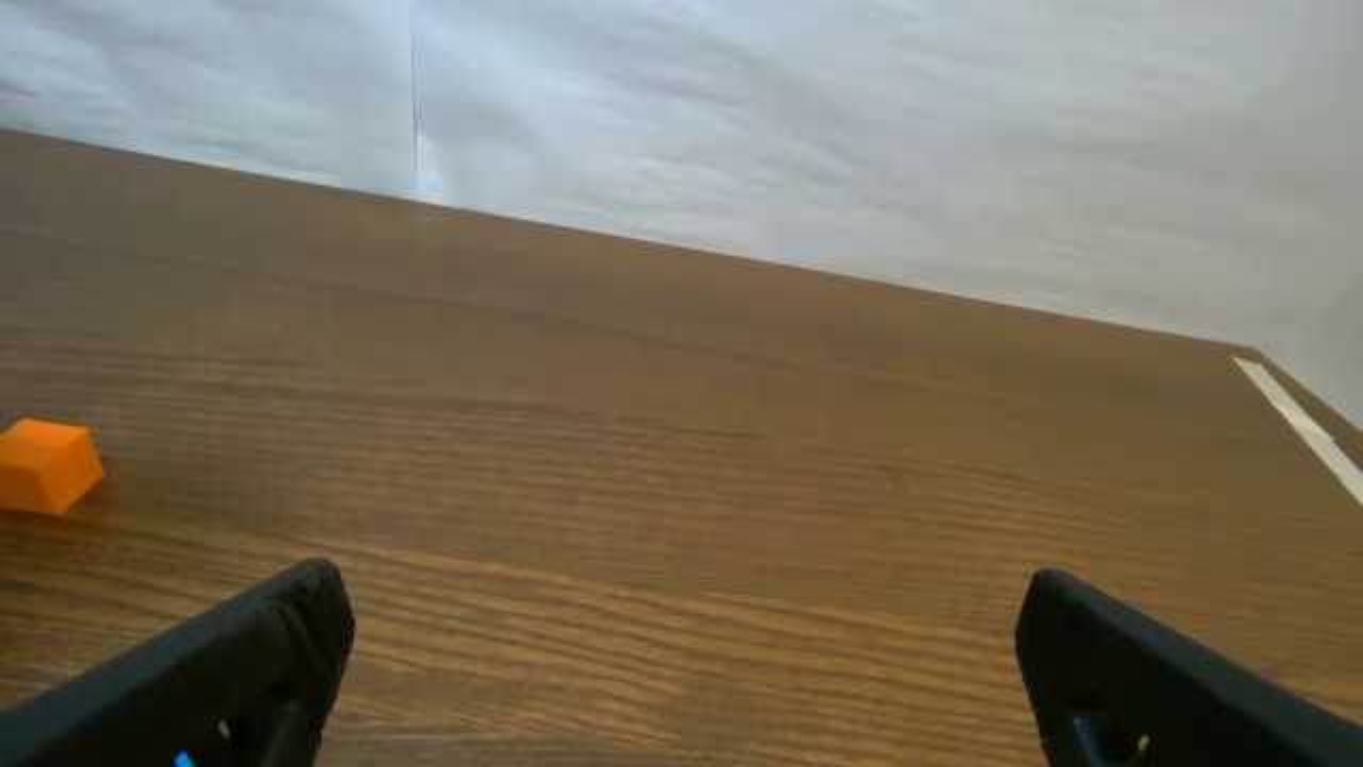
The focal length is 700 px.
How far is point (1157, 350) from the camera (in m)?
0.617
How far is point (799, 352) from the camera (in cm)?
50.2
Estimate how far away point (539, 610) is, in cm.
28.7
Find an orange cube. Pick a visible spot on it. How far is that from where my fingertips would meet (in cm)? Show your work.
Where the fingertips would meet: at (685, 597), depth ~ 9.8 cm
Orange cube: at (45, 463), depth ~ 27.3 cm
Ahead = object depth - fingertip depth = 27.3 - 9.8 = 17.5 cm
Right of the fingertips ~ -25.3 cm
Down from the fingertips ~ 0.0 cm
Total distance = sqrt(ahead**2 + right**2 + down**2) = sqrt(17.5**2 + (-25.3)**2 + 0.0**2) = 30.8 cm
